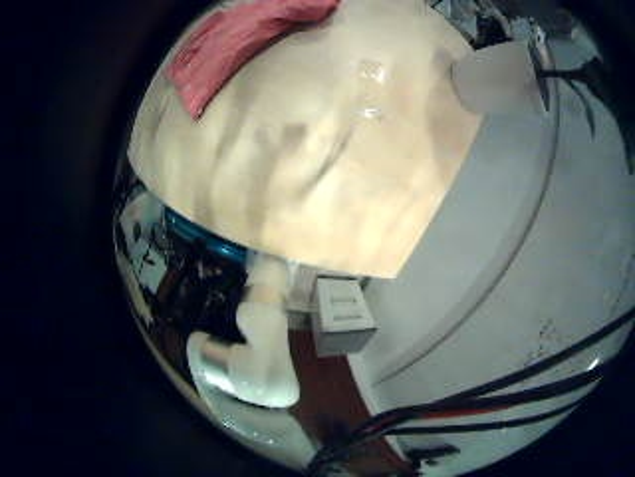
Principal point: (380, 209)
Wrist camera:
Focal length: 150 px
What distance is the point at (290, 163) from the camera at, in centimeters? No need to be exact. Around 23 cm.
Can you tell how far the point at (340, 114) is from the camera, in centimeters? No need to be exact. The camera is 23 cm from the point at (340, 114).
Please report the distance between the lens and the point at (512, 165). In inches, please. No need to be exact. It's roughly 20 in from the lens.
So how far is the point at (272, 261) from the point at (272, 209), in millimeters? It's about 144 mm.
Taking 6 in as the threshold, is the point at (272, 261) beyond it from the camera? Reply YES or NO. YES
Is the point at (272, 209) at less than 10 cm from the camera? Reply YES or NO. NO
